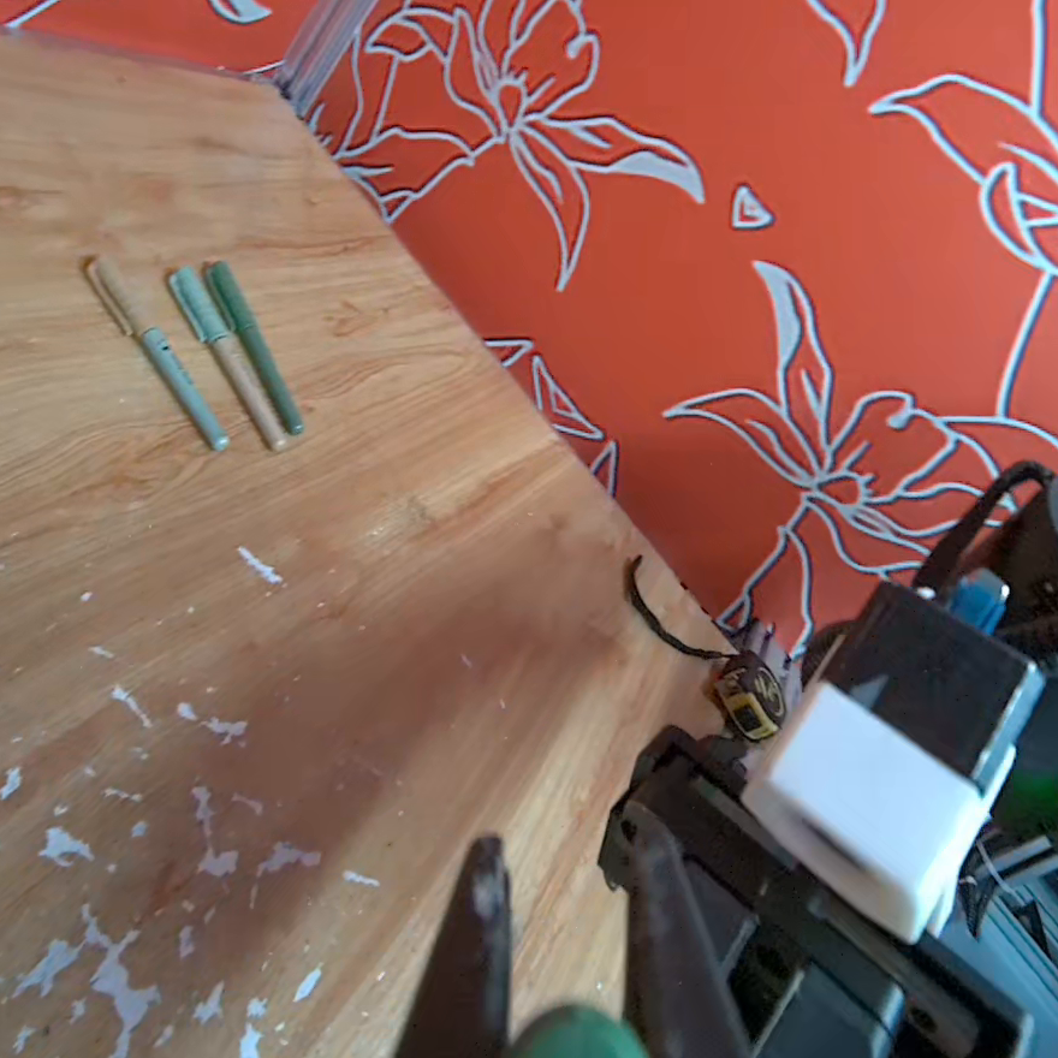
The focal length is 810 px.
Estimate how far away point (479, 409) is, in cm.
70.6
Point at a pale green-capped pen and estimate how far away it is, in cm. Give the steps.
Position in the image: (215, 274)
Edge pixels: (213, 262), (296, 436)
Span in the image = sqrt((296 - 213)**2 + (436 - 262)**2) = 193 px
True span ~ 13.3 cm
Depth = focal length * true span / span in the image = 810 * 13.3 / 193 = 55.8 cm
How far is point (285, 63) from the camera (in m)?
0.853
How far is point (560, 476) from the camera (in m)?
0.734
